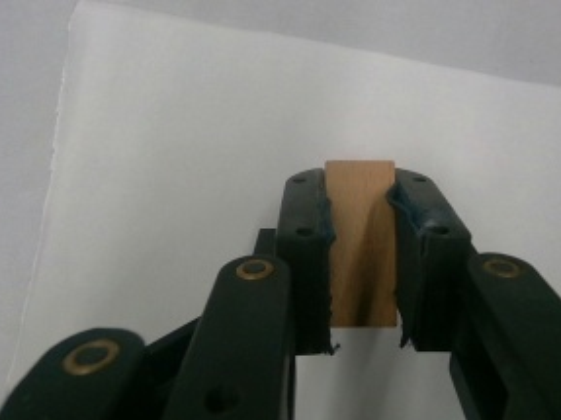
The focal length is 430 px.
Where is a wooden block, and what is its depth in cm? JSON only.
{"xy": [364, 239], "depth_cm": 10.1}
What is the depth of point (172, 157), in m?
0.113
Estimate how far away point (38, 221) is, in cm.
11.2
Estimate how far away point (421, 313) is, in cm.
8.6
